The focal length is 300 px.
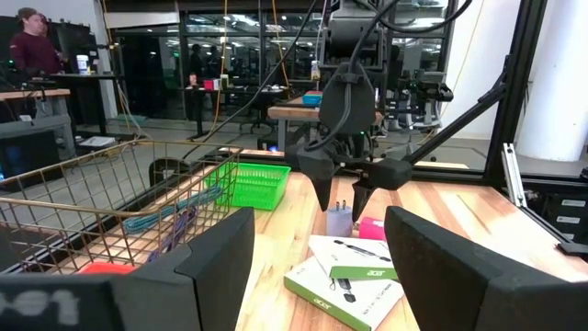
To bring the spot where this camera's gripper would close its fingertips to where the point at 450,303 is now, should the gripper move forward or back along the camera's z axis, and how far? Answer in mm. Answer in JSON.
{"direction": "back", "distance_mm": 40}

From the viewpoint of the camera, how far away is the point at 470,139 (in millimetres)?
3799

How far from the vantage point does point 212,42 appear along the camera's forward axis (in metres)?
3.961

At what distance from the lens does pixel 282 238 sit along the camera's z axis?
1.546 feet

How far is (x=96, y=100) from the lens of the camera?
3712mm

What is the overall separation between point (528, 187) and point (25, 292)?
34.81 inches

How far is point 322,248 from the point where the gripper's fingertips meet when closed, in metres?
0.289

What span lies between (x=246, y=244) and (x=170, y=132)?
4239 mm

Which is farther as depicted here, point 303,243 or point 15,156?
point 15,156

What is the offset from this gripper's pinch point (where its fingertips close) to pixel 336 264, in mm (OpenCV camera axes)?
(37, 94, 241)

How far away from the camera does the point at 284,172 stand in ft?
2.135

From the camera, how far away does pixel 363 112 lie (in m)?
0.323

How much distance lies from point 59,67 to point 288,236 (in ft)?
13.598

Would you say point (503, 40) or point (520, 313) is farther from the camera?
point (503, 40)

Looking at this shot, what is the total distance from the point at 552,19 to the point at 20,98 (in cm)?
548.4

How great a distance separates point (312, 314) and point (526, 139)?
428.0 centimetres

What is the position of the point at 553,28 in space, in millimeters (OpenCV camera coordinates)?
(2787, -1521, 3193)

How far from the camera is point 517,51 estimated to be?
0.617m

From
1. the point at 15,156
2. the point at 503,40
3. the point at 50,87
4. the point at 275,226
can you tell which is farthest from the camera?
the point at 503,40

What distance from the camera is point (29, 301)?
35mm

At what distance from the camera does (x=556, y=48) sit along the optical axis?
3.209 meters

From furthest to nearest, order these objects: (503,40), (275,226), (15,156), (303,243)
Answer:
(503,40), (15,156), (275,226), (303,243)

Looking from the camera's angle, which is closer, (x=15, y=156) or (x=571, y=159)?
(x=15, y=156)

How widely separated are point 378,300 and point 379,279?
3.3 cm

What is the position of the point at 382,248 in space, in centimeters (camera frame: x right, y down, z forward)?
(11.7, 10.9, 40.3)

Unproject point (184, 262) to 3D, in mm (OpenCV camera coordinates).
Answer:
(-25, 21, 65)

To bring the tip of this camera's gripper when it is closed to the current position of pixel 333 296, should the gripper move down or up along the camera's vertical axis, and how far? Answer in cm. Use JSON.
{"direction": "down", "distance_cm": 12.1}
